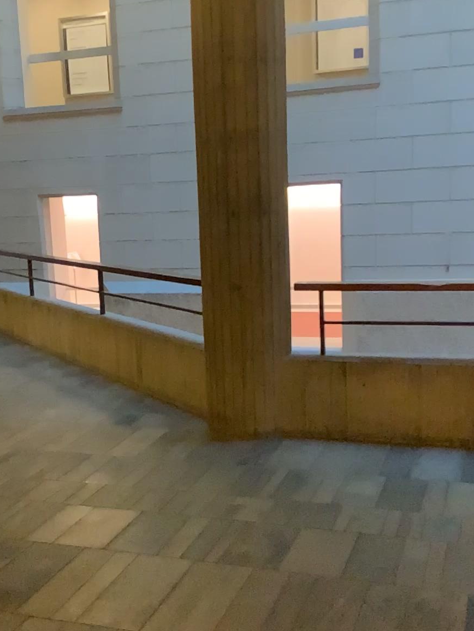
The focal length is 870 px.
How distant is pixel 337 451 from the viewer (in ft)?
16.2

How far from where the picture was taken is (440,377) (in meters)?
5.08

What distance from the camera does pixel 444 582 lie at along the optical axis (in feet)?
10.8

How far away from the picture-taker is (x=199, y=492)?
4.32 meters

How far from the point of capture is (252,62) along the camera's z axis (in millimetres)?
4887

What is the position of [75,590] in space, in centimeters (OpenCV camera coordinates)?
(-61, 105, 328)

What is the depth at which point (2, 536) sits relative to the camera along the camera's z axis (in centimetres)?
378

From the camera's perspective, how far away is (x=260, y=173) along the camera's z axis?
16.4ft

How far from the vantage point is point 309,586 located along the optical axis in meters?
3.29

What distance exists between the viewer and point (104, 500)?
421 centimetres
